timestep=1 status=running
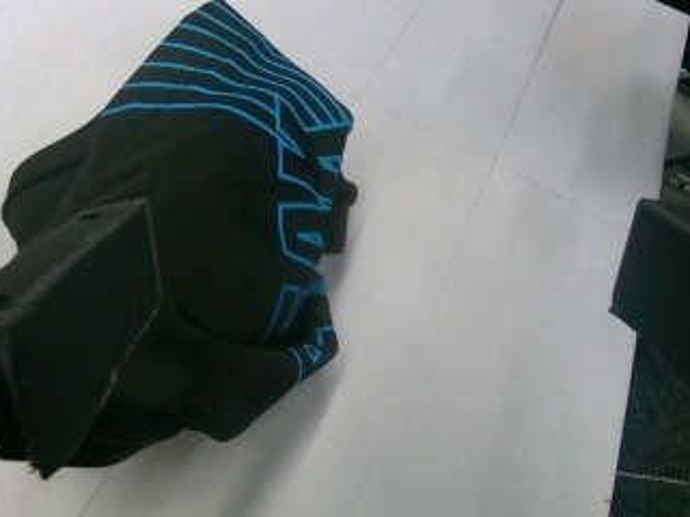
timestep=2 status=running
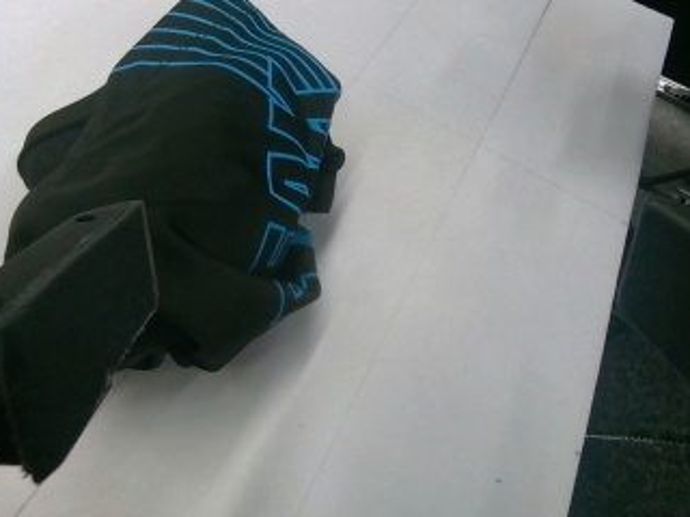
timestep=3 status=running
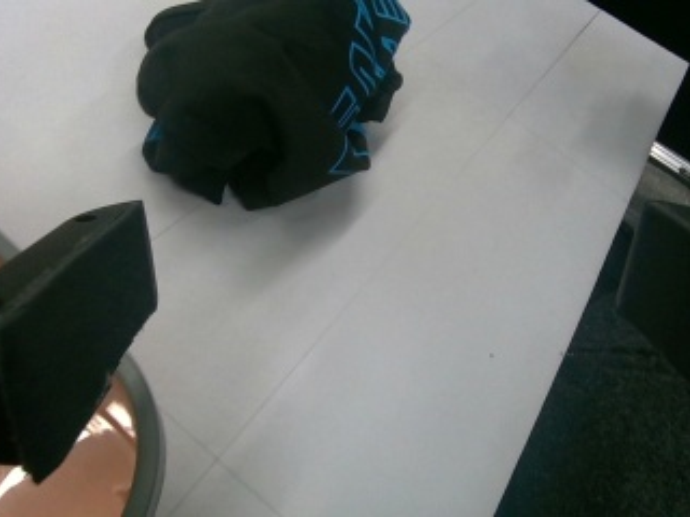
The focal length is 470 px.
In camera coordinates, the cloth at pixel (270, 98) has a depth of 0.185 meters.
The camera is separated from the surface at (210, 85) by 0.184 meters.
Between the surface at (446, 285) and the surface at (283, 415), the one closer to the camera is the surface at (283, 415).
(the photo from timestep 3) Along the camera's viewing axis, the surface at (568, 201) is 0.321 meters out.
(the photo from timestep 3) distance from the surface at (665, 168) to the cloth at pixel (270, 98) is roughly 1.661 meters
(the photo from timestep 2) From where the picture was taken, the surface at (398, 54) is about 0.328 meters away.
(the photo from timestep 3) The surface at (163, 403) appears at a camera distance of 0.192 meters.
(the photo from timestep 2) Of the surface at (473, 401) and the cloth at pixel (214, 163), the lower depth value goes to the cloth at pixel (214, 163).
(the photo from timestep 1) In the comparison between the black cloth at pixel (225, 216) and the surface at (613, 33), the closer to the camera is the black cloth at pixel (225, 216).
